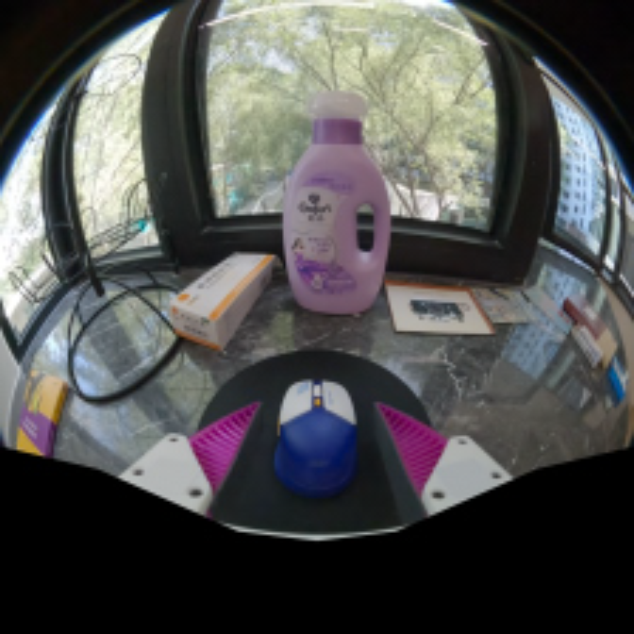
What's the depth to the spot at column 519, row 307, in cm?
About 34.1 cm
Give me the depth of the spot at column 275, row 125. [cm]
About 31.2 cm
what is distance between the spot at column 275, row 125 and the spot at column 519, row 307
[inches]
About 20.9 in
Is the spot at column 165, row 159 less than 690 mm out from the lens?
Yes
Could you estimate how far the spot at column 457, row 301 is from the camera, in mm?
About 348 mm
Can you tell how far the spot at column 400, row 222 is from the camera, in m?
About 0.378 m
